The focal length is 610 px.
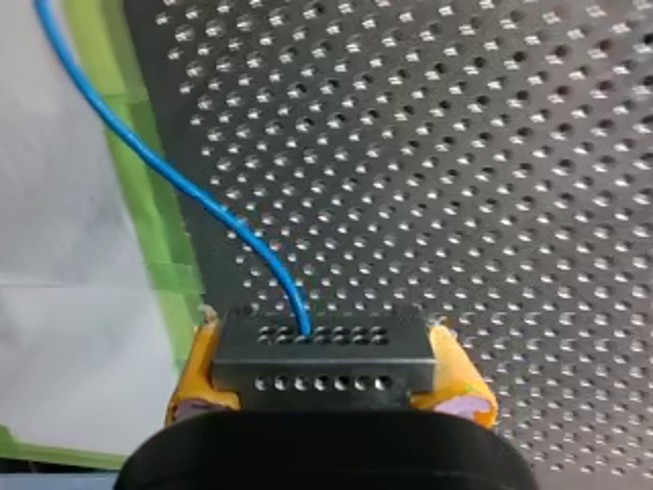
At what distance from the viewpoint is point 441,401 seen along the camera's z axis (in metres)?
0.112

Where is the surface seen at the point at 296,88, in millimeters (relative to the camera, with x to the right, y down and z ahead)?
(-17, -91, 359)

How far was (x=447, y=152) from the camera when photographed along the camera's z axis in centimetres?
35.1

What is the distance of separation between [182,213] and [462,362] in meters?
0.330

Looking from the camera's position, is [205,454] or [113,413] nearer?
[205,454]

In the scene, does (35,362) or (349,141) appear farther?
(35,362)

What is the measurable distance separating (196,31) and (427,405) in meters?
0.300

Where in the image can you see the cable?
(168, 172)

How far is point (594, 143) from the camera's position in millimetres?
328

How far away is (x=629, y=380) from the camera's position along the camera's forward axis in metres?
0.394

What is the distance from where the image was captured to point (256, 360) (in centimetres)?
11.2

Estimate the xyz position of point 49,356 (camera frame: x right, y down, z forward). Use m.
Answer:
(-0.252, 0.101, 0.555)

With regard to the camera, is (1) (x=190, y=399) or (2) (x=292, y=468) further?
(1) (x=190, y=399)

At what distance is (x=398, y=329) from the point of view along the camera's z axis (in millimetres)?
122

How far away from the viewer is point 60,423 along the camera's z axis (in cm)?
59.9

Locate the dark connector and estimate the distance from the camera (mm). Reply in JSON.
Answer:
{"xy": [323, 350], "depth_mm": 115}

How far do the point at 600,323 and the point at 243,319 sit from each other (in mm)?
316

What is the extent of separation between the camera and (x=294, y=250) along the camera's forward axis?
412 millimetres

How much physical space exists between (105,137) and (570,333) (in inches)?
12.87
